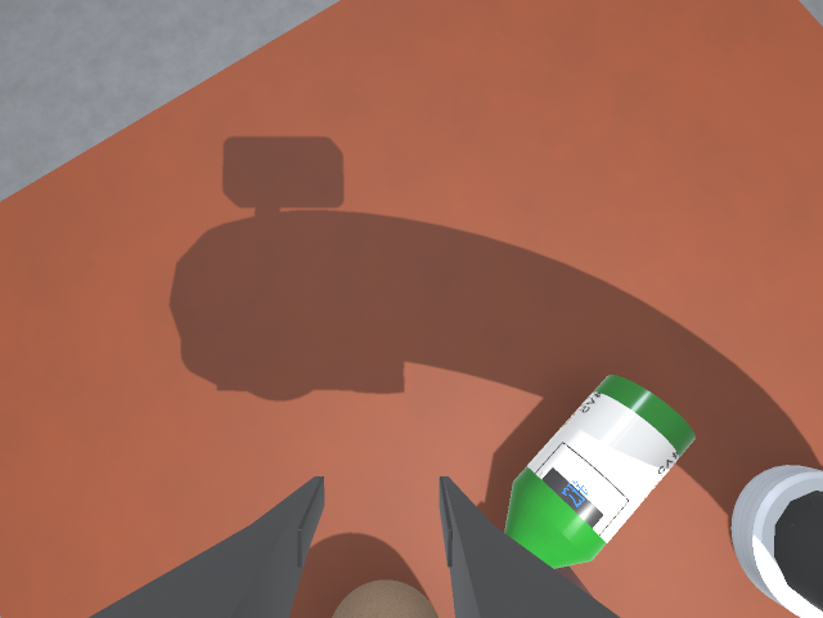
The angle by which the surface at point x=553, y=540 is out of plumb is 58°.
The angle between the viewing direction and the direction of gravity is 8°.
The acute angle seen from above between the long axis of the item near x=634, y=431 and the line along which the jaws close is 46°.
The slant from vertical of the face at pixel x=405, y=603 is 4°.
